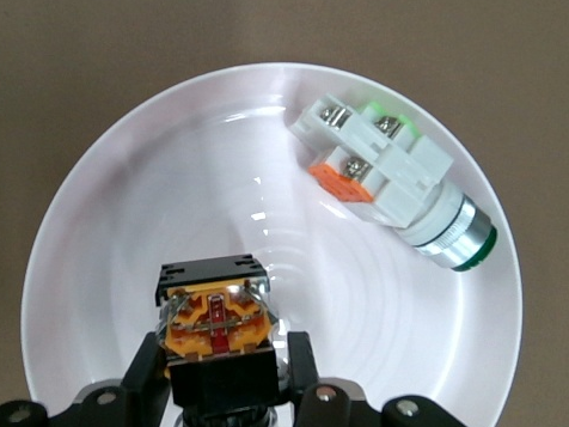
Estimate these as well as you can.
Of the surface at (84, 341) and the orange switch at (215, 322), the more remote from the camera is the surface at (84, 341).
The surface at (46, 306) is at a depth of 15.9 centimeters.
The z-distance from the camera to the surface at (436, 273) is 19.2 centimeters.
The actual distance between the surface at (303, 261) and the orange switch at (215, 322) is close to 6.3 centimeters.
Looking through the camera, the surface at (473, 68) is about 19.8 centimeters away.
